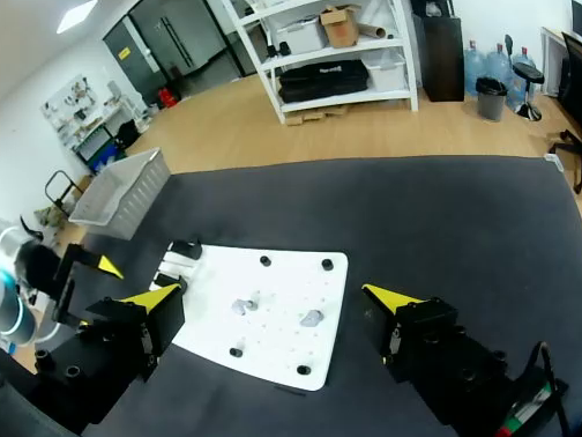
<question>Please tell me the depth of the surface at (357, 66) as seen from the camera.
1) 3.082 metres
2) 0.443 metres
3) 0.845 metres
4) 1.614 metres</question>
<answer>4</answer>
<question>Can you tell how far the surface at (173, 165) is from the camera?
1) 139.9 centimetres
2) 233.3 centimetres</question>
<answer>2</answer>
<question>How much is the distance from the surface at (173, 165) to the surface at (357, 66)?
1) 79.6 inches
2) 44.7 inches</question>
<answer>1</answer>
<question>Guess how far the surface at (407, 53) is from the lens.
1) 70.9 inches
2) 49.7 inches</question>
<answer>2</answer>
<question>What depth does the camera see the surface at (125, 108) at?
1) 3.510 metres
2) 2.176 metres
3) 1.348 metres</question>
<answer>1</answer>
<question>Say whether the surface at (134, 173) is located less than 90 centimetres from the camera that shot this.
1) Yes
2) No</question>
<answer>1</answer>
